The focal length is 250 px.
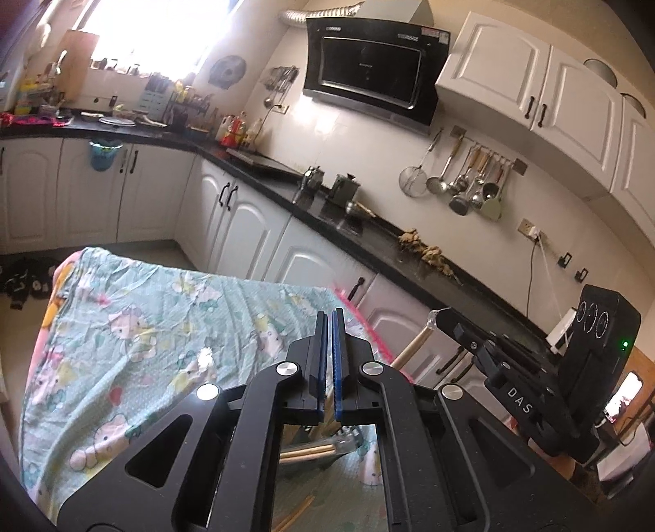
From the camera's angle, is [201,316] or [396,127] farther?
[396,127]

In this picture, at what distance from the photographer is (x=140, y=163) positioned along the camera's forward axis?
0.968 m

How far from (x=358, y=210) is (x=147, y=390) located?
102.1 centimetres

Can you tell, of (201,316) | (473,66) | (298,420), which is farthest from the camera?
(473,66)

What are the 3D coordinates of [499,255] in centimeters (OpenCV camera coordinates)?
(84.1, -2.8, 102.7)

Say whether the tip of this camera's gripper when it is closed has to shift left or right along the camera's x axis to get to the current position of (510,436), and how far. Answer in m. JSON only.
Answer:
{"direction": "right", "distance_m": 0.049}

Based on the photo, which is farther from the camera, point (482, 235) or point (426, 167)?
point (426, 167)

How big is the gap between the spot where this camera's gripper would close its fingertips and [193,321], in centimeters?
40.3

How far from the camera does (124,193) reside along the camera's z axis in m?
0.981

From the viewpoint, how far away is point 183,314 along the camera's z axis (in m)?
0.427

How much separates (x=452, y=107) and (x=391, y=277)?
911 millimetres

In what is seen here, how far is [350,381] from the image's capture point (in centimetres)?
7.8

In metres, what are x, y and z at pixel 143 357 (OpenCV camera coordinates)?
(-0.293, 0.154, 0.302)

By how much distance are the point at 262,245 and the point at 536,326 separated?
1.399 meters

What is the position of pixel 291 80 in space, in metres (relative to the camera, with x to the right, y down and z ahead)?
(-0.266, -1.352, 1.524)

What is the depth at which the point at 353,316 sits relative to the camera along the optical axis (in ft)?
2.324

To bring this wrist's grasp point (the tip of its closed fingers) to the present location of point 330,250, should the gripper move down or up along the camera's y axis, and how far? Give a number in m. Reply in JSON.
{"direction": "up", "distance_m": 0.069}

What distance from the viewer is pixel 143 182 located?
3.433 ft

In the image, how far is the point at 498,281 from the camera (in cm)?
103.9

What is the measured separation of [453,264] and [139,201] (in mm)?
1702

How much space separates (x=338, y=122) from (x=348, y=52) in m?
0.465

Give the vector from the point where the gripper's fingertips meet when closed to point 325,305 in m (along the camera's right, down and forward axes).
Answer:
(-0.006, 0.091, 0.582)

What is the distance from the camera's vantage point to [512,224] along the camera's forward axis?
97.6cm

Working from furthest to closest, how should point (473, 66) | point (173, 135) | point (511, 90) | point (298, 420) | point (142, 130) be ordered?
point (173, 135)
point (142, 130)
point (473, 66)
point (511, 90)
point (298, 420)

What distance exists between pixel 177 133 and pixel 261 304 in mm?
1396

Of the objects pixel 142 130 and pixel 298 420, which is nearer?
pixel 298 420

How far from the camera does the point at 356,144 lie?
1.342 meters
